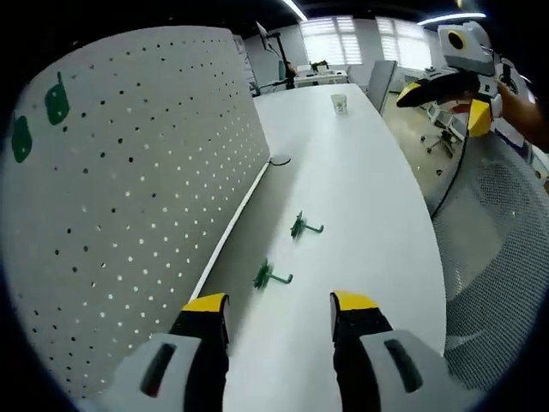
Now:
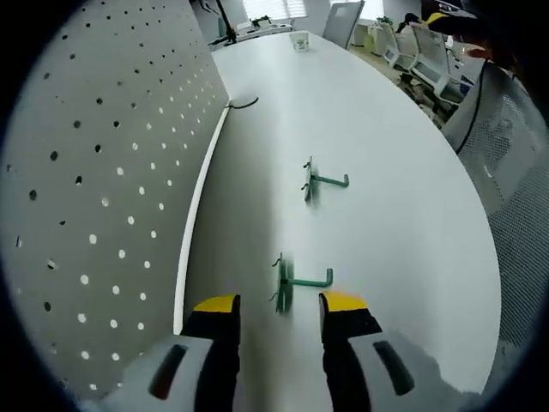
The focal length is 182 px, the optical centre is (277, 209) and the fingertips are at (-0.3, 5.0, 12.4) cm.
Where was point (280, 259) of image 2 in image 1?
[265, 262]
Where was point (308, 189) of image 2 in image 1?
[294, 229]
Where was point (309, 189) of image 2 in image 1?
[295, 229]
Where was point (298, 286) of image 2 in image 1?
[272, 278]
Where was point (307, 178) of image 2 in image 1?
[296, 223]
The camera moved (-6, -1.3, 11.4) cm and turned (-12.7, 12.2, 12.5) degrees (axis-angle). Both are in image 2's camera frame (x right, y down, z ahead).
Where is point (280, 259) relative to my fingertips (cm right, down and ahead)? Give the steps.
Match in image 1: (265, 262)
Lens distortion: small
Without the rotation = (265, 262) rotated by (12.7, -12.2, -12.5) degrees = (234, 227)
Parallax in x = 234 - 280 = -46 px
Pixels from centre = 234 - 277 = -43 px
Depth = (focal length * move right - pixels from centre * move ahead) / parallax = (182 * (-6) - (-43) * 11.4) / (-46) = (-1092 - (-490.2)) / (-46) = -601.8 / (-46) = 13.1 cm
Right of the camera = (x - centre x) * depth / focal length = (280 - 277) * 13.1 / 182 = 0.2 cm
Down from the camera = (y - centre y) * depth / focal length = (259 - 209) * 13.1 / 182 = 3.6 cm
From the fingertips = (right, down, depth) - fingertips = (0.2, 3.6, 13.1) - (-0.3, 5.0, 12.4) = (0.5, -1.4, 0.7) cm
Between the fingers? maybe
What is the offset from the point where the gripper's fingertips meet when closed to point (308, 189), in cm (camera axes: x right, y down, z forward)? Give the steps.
Match in image 1: (294, 229)
Lens distortion: small
Without the rotation = (294, 229) rotated by (12.7, -12.2, -12.5) degrees = (255, 189)
Parallax in x = 255 - 308 = -53 px
Pixels from centre = 255 - 277 = -22 px
Depth = (focal length * move right - pixels from centre * move ahead) / parallax = (182 * (-6) - (-22) * 11.4) / (-53) = (-1092 - (-250.8)) / (-53) = -841.2 / (-53) = 15.9 cm
Right of the camera = (x - centre x) * depth / focal length = (308 - 277) * 15.9 / 182 = 2.7 cm
Down from the camera = (y - centre y) * depth / focal length = (189 - 209) * 15.9 / 182 = -1.7 cm
From the fingertips = (right, down, depth) - fingertips = (2.7, -1.7, 15.9) - (-0.3, 5.0, 12.4) = (3.0, -6.7, 3.5) cm
Between the fingers? no
